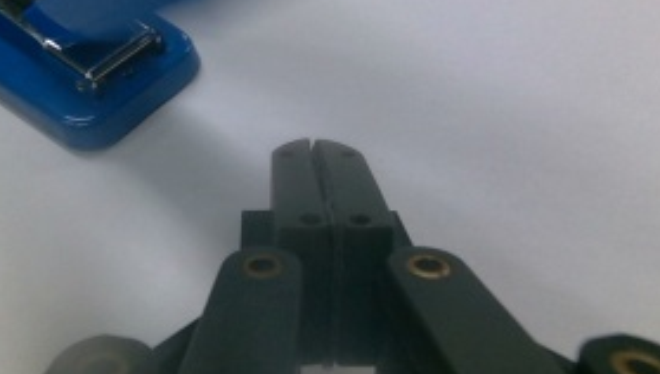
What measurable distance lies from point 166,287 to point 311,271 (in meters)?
0.056

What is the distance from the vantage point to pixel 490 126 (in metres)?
0.157

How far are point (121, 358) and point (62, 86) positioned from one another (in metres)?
0.105

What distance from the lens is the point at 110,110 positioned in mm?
131

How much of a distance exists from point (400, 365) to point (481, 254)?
7.1 centimetres

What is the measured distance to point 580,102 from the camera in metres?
0.165

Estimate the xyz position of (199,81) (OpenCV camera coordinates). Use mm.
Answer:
(-40, -33, 155)

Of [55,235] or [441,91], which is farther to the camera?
[441,91]

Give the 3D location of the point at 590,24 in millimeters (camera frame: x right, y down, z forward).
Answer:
(90, -57, 187)

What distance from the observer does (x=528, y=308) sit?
0.416ft

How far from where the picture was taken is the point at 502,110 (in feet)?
0.527

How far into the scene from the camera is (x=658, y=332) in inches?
5.01

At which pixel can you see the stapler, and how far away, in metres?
(39,57), 0.134 metres

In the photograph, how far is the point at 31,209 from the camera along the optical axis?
4.90 inches

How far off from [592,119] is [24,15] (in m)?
0.166

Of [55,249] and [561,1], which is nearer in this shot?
[55,249]

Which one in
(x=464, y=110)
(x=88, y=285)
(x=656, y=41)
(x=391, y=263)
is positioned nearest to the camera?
(x=391, y=263)

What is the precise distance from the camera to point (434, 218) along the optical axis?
0.137 metres
